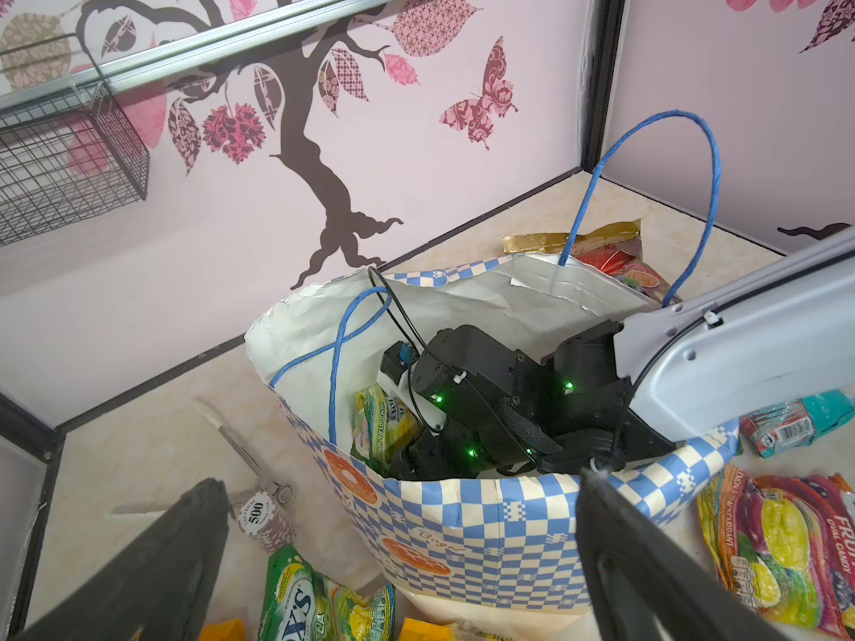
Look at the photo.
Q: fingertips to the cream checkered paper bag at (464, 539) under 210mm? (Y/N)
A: Y
